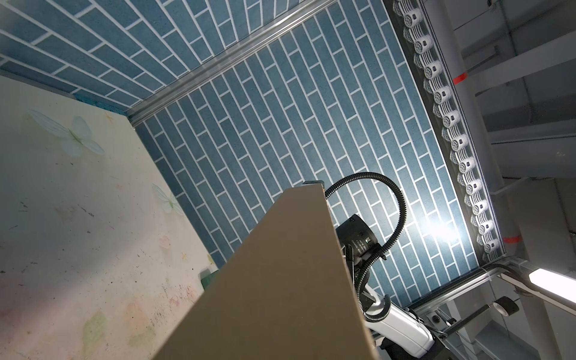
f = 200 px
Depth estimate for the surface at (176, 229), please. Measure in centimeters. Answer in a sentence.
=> Along the camera's viewing axis, the surface at (176, 229) is 55.0 centimeters out.
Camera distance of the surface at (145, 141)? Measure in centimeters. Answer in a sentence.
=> From the lens, the surface at (145, 141) is about 65.9 centimeters away.
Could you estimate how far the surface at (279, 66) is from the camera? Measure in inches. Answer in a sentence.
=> The distance from the camera to the surface at (279, 66) is 25.4 inches.
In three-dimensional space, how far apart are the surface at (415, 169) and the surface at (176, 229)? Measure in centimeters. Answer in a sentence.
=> The surface at (176, 229) lies at a distance from the surface at (415, 169) of about 79.1 centimeters.
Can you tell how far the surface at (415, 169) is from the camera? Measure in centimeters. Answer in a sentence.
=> The z-distance from the camera to the surface at (415, 169) is 70.9 centimeters.
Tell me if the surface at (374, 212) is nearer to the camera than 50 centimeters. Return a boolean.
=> false
